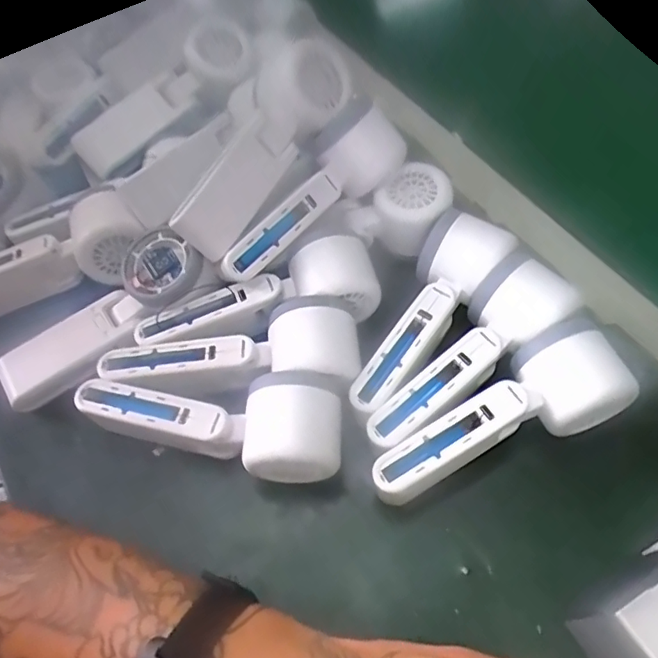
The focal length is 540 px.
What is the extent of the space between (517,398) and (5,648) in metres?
0.286

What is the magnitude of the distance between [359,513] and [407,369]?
0.093m

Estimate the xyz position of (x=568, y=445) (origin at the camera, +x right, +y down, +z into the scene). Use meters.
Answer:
(0.152, 0.074, 0.344)

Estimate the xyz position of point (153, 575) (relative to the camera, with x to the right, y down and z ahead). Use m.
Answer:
(-0.086, 0.120, 0.265)

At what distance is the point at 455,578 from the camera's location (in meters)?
0.312

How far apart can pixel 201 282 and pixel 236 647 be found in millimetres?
220

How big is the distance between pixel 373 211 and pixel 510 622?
0.277 m

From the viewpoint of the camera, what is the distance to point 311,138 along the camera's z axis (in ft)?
1.271

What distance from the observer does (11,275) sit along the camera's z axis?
0.380 m

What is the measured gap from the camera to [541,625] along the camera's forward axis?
0.975ft

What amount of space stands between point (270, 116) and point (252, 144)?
0.083 ft

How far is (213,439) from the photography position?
0.318 m

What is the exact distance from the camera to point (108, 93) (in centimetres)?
46.7

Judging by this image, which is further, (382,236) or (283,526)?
(382,236)

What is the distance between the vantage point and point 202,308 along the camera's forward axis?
37.1 cm

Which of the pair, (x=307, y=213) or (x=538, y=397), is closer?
(x=538, y=397)

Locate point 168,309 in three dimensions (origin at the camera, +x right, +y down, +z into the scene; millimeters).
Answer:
(-107, -13, 363)

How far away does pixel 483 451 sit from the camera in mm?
341

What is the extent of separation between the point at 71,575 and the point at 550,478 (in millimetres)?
273

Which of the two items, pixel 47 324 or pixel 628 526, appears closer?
pixel 628 526

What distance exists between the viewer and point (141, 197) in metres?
0.378
